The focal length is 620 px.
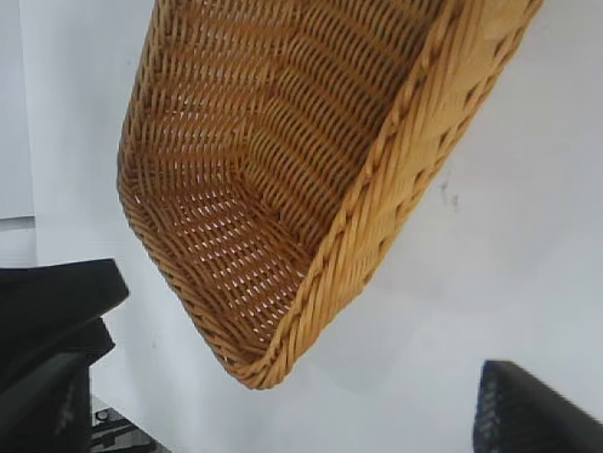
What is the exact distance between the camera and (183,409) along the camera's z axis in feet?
1.722

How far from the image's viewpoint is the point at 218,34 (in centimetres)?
34.6

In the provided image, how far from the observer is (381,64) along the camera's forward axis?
12.83 inches

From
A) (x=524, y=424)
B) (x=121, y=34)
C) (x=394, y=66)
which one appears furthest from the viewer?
(x=121, y=34)

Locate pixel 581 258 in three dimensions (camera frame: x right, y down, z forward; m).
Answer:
(0.118, 0.013, 0.267)

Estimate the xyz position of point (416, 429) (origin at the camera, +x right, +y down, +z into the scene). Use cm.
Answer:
(6.3, 11.1, 34.1)

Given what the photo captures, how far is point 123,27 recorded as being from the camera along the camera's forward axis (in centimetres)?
53.8

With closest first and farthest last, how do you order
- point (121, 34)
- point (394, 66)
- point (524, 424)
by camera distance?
point (524, 424), point (394, 66), point (121, 34)

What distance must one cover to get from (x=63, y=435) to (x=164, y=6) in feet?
0.873

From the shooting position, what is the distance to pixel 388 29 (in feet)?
1.052

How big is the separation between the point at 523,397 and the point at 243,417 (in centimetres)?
38.4

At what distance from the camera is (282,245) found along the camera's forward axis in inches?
14.86

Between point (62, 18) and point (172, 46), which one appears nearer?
point (172, 46)

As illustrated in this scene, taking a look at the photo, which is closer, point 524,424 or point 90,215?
point 524,424

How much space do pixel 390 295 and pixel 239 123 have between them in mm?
144

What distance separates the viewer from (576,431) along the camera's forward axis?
0.302 ft

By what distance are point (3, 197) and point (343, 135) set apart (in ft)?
1.841

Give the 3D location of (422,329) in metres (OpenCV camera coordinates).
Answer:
(0.064, 0.055, 0.332)

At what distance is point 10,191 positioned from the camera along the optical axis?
75.7 centimetres

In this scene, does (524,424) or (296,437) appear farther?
(296,437)

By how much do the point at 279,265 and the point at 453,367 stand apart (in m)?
0.114

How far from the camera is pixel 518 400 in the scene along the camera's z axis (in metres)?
0.104
